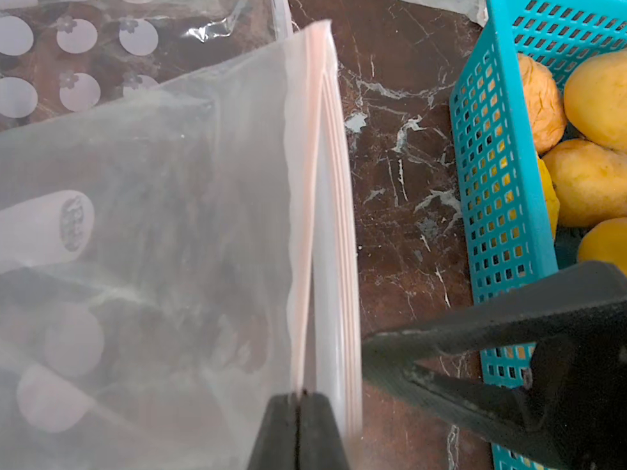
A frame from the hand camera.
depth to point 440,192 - 0.343 meters.
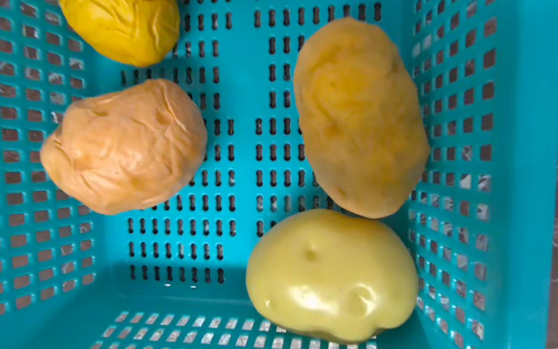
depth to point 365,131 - 0.165 meters.
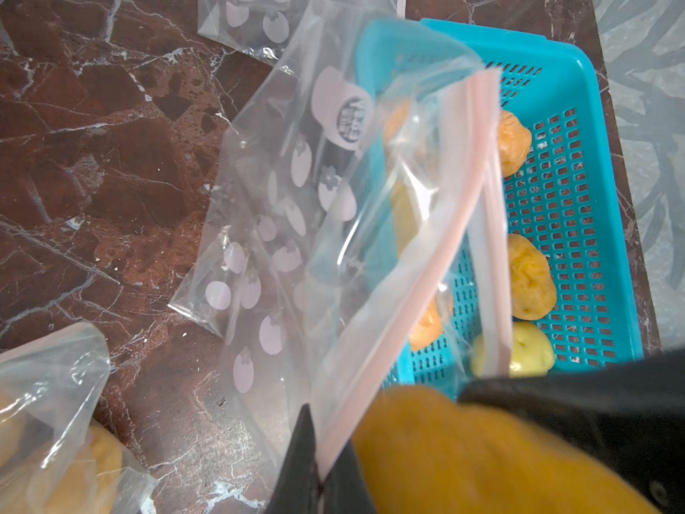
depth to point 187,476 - 0.239 meters.
